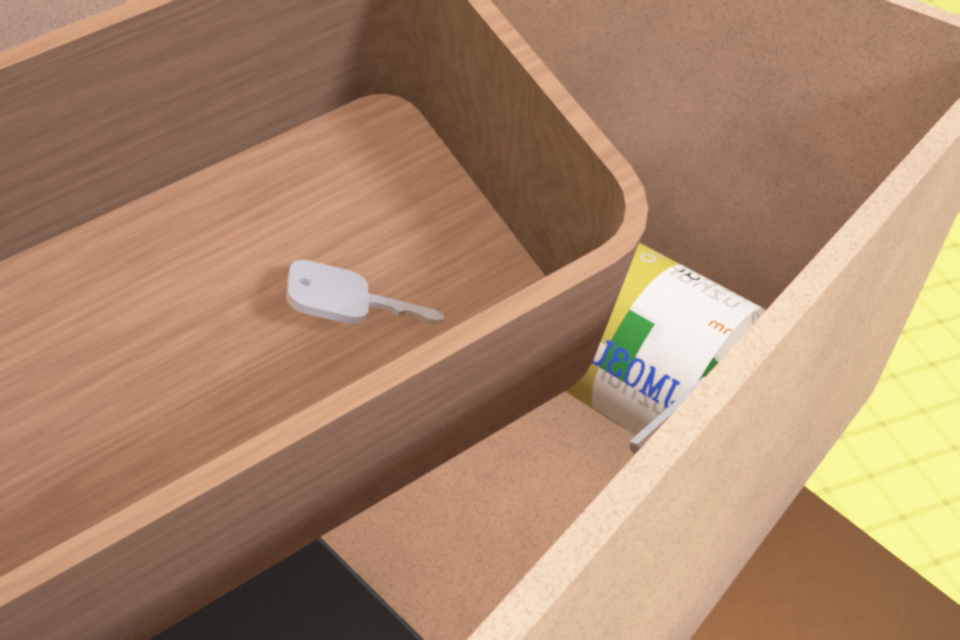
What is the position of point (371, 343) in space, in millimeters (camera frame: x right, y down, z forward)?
(-35, 7, 324)

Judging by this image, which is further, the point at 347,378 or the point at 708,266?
the point at 708,266

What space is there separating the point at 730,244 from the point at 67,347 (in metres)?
0.268

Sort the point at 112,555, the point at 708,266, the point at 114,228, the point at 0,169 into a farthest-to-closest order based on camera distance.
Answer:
the point at 708,266
the point at 114,228
the point at 0,169
the point at 112,555

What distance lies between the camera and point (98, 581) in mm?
226

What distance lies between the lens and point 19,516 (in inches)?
11.47

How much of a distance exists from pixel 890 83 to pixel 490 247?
0.149m

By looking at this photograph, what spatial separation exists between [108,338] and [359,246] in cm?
8.5

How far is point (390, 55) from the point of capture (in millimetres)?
351

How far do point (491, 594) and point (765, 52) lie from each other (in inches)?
8.73

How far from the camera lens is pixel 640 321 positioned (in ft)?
1.226

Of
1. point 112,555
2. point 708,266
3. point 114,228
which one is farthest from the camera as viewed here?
point 708,266

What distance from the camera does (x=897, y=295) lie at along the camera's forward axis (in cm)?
34.4

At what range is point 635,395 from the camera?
0.375 m

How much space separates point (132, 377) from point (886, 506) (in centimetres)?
28.6

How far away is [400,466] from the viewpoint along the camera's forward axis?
11.30 inches

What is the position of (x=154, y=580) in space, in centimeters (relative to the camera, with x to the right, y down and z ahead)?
(-7.9, 6.3, 24.6)

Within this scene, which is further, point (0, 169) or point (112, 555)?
point (0, 169)

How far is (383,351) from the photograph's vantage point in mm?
323

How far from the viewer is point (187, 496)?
0.720ft

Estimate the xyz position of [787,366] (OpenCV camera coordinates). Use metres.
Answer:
(0.075, 0.011, 0.247)

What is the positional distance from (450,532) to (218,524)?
154 millimetres
